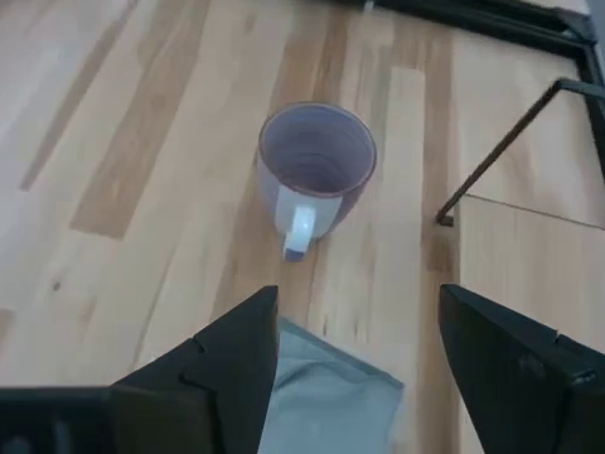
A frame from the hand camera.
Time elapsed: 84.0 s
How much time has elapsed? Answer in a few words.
84.0 seconds

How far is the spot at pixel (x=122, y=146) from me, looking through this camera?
Estimated at 396 mm.

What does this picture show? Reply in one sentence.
A robot gripper is held above a light wooden surface with a pale purple mug and a grey-blue cloth on it, and a black metal frame stands near the top right.

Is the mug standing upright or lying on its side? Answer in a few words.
Standing upright

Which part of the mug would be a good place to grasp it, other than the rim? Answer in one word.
Handle

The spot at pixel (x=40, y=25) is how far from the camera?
It's 451 mm away.

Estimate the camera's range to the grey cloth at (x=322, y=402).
Estimated at 289 mm.

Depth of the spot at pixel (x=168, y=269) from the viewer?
I'd estimate 347 mm.

